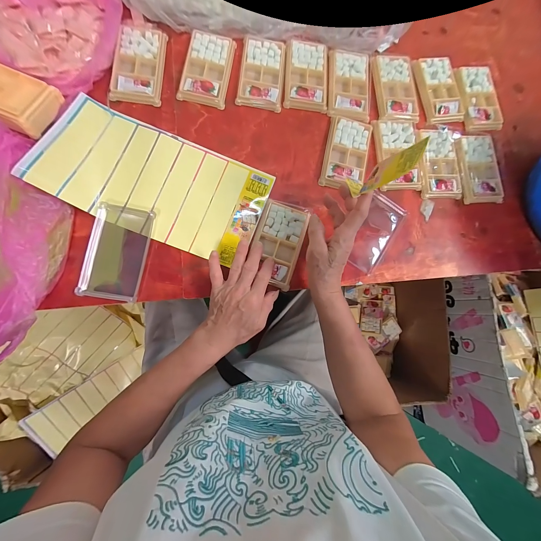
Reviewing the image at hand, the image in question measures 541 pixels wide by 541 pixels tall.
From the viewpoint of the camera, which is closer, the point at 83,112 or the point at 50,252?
the point at 50,252

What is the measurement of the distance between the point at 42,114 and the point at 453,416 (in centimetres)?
112.6

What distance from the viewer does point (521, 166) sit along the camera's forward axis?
1.594ft

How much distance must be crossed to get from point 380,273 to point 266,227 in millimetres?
214

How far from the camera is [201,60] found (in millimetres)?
428

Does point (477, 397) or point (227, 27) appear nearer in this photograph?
point (227, 27)

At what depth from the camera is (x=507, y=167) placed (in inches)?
18.65

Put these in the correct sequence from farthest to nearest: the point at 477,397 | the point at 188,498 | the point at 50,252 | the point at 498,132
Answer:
the point at 477,397, the point at 498,132, the point at 50,252, the point at 188,498

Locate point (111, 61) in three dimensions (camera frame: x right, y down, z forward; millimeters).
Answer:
(-264, -346, 403)

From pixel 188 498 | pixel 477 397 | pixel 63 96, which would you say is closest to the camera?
pixel 188 498

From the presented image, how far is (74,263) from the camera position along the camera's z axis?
37.0 centimetres

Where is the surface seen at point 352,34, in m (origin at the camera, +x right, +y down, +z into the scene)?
(0.152, -0.439, 0.452)

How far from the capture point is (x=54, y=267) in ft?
1.163

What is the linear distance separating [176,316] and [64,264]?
9.42 inches

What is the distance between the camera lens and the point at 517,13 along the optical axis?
54.0 cm

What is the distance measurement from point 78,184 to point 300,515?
480mm

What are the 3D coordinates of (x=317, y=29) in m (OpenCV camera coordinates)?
(0.088, -0.451, 0.457)

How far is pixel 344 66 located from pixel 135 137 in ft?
1.315

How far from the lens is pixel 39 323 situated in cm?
66.3

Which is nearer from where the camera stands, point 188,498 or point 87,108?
point 188,498

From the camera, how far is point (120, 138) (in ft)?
1.311

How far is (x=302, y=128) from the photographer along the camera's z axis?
0.440 meters

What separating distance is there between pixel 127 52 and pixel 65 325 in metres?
0.680
